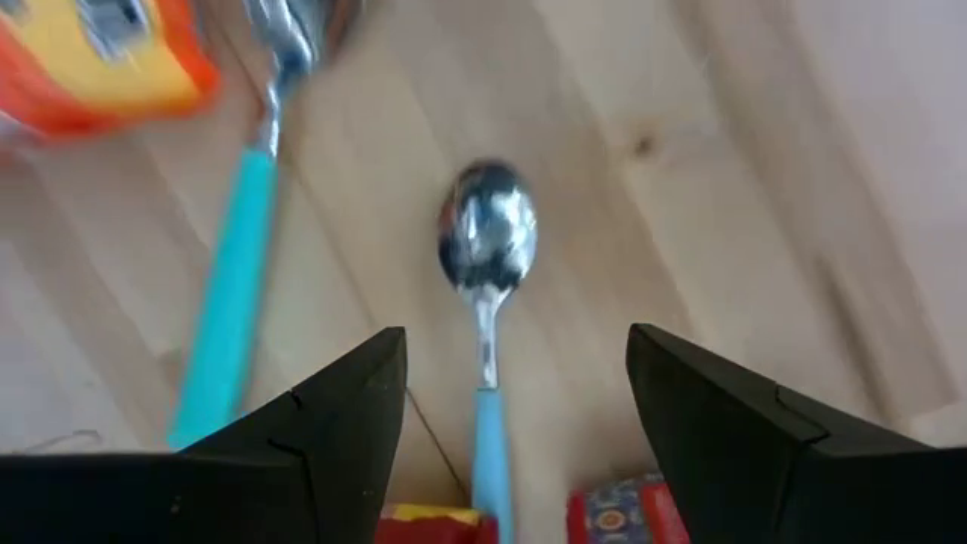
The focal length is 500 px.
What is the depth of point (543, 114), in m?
0.15
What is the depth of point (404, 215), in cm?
16.1
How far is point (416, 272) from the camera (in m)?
0.16
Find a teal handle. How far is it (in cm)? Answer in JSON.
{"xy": [216, 377], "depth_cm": 17.1}
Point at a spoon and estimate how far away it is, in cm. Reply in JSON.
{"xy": [488, 219], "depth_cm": 14.7}
